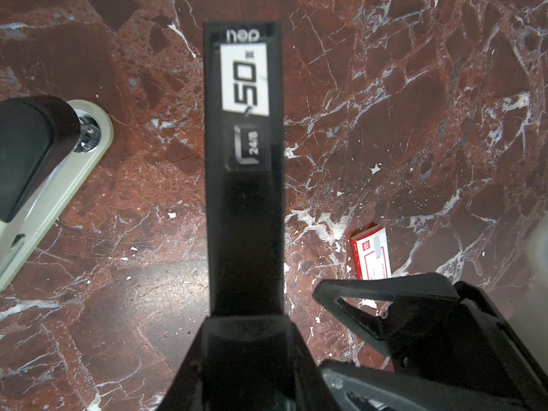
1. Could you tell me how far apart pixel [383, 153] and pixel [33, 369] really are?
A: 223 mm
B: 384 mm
B
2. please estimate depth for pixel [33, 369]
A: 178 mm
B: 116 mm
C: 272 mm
A
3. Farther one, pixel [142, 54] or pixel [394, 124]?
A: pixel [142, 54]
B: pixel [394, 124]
B
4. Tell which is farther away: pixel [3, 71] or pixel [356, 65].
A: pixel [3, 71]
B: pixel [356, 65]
B
